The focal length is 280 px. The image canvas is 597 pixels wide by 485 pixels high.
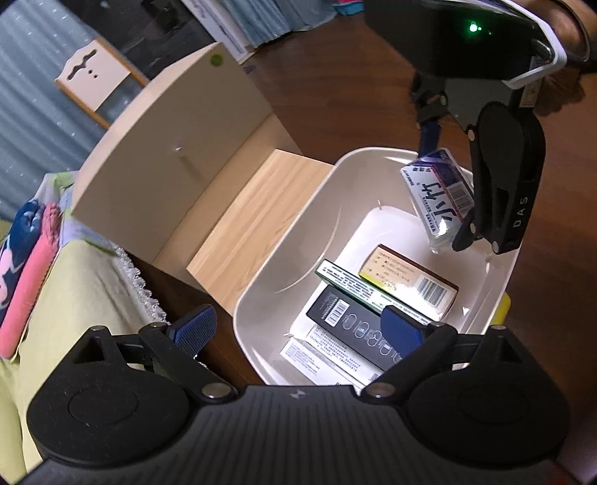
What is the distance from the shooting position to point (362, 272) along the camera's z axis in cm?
29.8

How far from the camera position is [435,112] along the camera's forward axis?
178 millimetres

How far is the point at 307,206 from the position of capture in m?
0.322

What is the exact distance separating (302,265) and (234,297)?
0.520ft

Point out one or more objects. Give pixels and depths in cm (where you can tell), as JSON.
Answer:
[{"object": "white plastic bin", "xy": [298, 238], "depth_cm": 33.4}, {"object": "clear dental floss case", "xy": [440, 194]}, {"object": "light wood step", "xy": [253, 223], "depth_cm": 50.9}, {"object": "pale wooden cabinet", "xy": [175, 149], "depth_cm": 43.0}]

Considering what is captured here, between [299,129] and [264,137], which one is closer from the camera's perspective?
[264,137]

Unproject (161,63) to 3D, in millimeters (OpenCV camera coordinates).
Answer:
(-1252, -1641, 1973)

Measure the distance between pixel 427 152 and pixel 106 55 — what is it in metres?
1.834

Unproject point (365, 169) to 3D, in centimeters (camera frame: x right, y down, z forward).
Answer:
(8.6, -9.3, 34.6)

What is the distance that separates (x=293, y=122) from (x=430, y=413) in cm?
110.7

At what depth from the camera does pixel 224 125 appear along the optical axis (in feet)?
1.564

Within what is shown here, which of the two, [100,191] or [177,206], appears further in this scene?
[177,206]

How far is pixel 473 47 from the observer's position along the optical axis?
69 mm

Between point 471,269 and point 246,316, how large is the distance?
0.925 ft

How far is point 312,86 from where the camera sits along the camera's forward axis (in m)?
1.124

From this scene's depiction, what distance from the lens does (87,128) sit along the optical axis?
122.7 cm

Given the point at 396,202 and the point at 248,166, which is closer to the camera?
the point at 396,202

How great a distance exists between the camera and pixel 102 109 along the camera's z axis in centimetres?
123.7
